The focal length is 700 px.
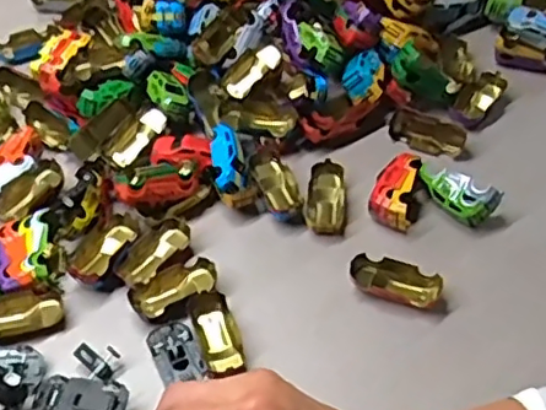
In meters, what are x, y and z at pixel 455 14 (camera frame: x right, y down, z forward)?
(0.174, -0.180, 0.689)

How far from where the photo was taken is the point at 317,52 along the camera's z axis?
2.062 feet

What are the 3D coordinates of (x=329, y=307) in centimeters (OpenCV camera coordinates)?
(4.0, 7.4, 50.0)

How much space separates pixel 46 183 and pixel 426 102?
33.0cm

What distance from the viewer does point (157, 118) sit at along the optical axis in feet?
1.98

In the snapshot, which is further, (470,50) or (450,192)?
(470,50)

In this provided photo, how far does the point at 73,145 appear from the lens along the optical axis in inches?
23.81

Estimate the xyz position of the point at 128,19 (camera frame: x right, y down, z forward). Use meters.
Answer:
(-0.140, -0.177, 0.689)

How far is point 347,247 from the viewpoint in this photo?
0.53m

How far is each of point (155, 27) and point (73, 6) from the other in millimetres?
147

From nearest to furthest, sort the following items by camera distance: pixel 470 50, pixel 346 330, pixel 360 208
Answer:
pixel 346 330 → pixel 360 208 → pixel 470 50

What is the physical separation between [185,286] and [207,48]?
0.25 metres

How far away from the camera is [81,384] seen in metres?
0.45

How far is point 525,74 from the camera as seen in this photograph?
2.114ft

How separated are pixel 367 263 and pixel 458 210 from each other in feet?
0.28

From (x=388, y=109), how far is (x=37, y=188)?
0.31 meters

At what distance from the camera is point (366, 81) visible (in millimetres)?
608

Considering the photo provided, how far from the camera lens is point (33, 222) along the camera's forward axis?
52.5cm

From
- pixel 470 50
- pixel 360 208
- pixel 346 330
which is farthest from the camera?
pixel 470 50

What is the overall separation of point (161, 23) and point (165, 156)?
159 mm

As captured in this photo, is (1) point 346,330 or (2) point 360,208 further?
(2) point 360,208

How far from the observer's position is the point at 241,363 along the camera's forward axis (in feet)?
1.50
